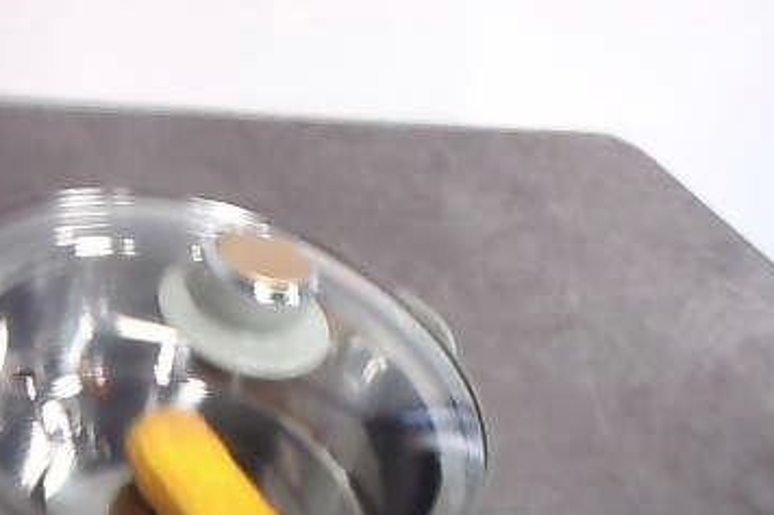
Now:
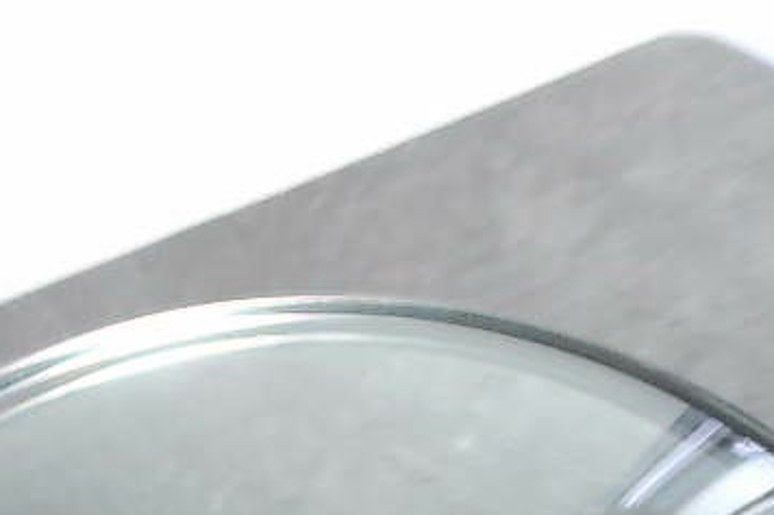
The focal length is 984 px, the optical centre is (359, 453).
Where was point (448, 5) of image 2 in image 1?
[452, 27]
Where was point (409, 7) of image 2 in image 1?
[424, 14]
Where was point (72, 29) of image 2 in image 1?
out of view
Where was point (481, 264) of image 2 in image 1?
[424, 216]
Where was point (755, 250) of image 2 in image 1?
[628, 281]
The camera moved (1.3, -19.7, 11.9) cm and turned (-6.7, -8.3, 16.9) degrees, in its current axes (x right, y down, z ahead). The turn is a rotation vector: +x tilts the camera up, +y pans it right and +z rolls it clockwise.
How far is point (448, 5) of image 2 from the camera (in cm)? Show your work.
Same point in image 1: (452, 27)
Lens distortion: small
With the camera's turn undone = (452, 27) rotated by (6.7, 8.3, -16.9) degrees = (450, -156)
Disparity in y = -156 - 5 = -161 px
Pixels from centre = -156 - 453 = -609 px
Depth = (focal length * move down - pixels from centre * move ahead) / disparity = (984 * (-19.7) - (-609) * 11.9) / (-161) = (-19384.8 - (-7247.1)) / (-161) = -12137.7 / (-161) = 75.4 cm
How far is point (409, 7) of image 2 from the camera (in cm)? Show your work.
Same point in image 1: (424, 14)
Lens distortion: small
With the camera's turn undone = (424, 14) rotated by (6.7, 8.3, -16.9) degrees = (417, -158)
Disparity in y = -158 - 7 = -165 px
Pixels from centre = -158 - 453 = -611 px
Depth = (focal length * move down - pixels from centre * move ahead) / disparity = (984 * (-19.7) - (-611) * 11.9) / (-165) = (-19384.8 - (-7270.9)) / (-165) = -12113.9 / (-165) = 73.4 cm
